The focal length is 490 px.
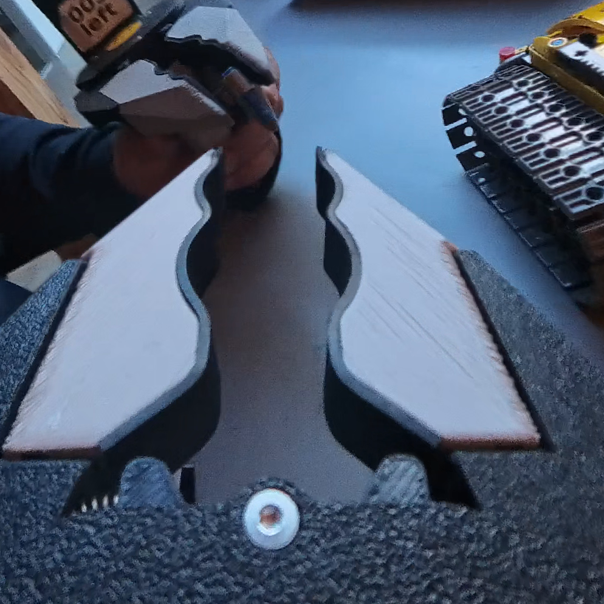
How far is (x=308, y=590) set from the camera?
0.053m

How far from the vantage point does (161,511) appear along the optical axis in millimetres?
57

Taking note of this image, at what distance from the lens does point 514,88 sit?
0.210 m

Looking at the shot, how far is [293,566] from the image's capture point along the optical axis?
5.6 centimetres

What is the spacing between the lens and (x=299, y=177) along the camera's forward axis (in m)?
0.313

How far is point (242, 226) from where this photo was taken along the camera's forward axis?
30.6cm

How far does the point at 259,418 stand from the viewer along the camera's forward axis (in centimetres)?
22.4

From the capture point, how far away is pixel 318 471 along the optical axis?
201 mm

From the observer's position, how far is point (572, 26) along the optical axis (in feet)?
0.722

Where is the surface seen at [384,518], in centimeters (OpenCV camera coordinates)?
(0.8, 2.1, 5.8)
